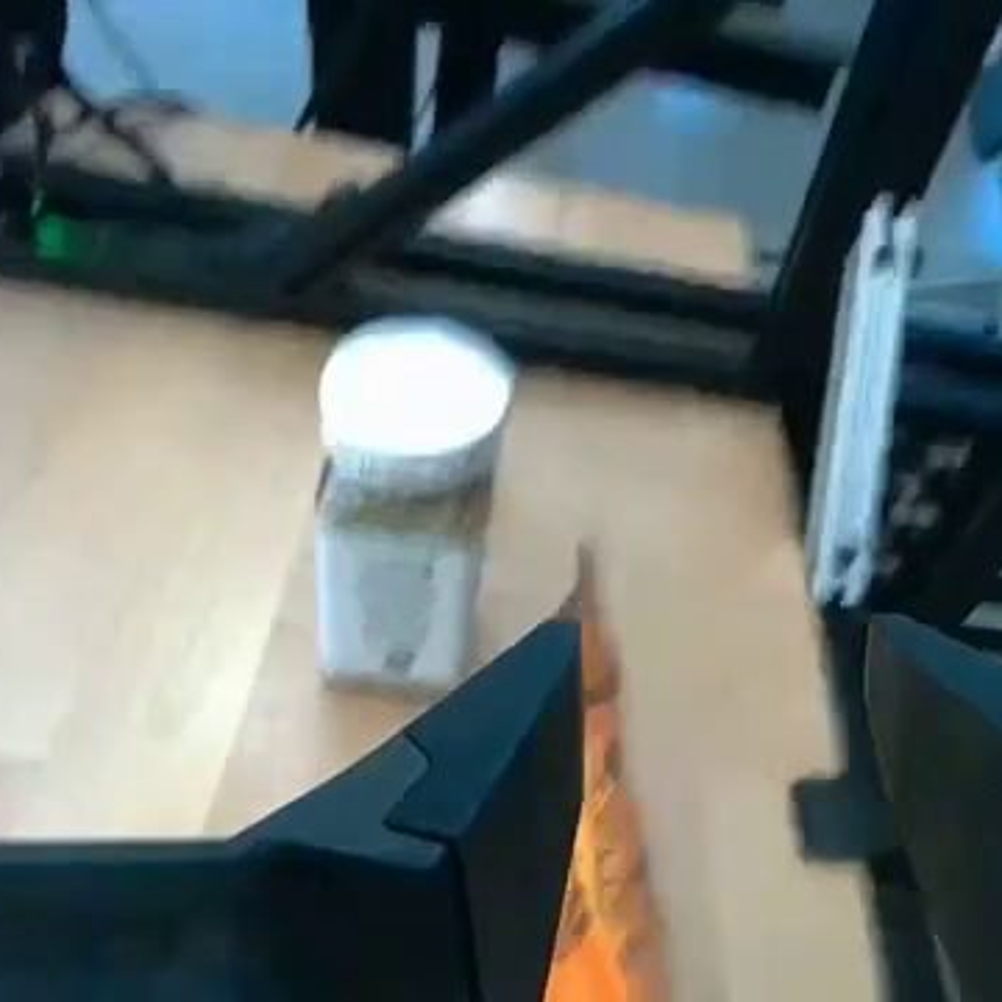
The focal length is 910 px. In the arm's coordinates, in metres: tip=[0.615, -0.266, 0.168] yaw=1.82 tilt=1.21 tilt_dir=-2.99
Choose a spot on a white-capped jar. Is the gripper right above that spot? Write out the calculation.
White-capped jar: at (418, 377)
Spot straight below the gripper: below the image
Error right in the image: about -0.053 m
Error up in the image: about 0.118 m
Image right, in the arm's axes = (cos(yaw), sin(yaw)) = (cos(1.82), sin(1.82)) = (-0.247, 0.969)
Image up, in the arm's axes = (-sin(yaw), cos(yaw)) = (-0.969, -0.247)
Move = error right * image right + error up * image up = -0.053 * (-0.247, 0.969) + 0.118 * (-0.969, -0.247) = (-0.101, -0.081) m
Target = tip + move = (0.615, -0.266) + (-0.101, -0.081) = (0.514, -0.347) m
Distance to move = sqrt((-0.101)^2 + (-0.081)^2) = 0.129 m
Lined up (within 0.02 m)? 0.129 >= 0.02, so no
